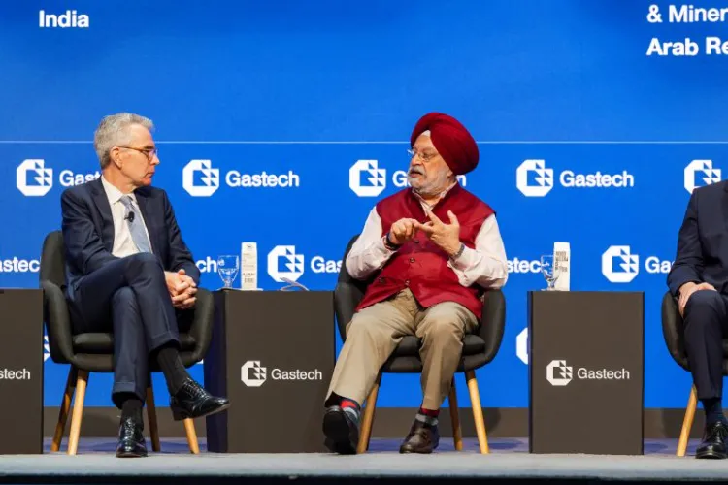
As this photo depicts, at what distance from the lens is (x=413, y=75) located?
11437mm

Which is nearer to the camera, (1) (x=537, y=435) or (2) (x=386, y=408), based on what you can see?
(1) (x=537, y=435)

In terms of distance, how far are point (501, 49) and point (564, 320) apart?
8.38 feet

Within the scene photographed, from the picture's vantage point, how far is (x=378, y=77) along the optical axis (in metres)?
11.5

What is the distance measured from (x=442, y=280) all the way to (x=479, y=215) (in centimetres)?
35

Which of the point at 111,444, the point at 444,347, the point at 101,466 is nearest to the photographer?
the point at 101,466

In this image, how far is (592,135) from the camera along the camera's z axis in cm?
1134

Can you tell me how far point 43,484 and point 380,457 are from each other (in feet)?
4.94

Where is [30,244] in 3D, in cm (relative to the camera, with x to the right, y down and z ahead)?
(-153, 1, 1138)

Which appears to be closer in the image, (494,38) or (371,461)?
(371,461)

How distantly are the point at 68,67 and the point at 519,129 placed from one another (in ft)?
6.95

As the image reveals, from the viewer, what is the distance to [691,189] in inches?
443

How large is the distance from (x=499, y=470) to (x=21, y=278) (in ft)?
16.0

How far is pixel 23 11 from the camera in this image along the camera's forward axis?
11.5m

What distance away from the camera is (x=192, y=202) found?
37.5 feet

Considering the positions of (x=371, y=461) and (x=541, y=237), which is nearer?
(x=371, y=461)

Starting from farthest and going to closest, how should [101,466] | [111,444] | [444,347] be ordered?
[111,444] → [444,347] → [101,466]

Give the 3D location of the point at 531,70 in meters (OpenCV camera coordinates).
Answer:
(0.77, -0.79, 11.41)

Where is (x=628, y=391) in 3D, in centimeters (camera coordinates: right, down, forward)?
(97, 55, 908)

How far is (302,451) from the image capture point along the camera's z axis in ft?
29.7

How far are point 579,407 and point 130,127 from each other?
2.06 m

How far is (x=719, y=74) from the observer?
11.3 meters

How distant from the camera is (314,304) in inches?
363
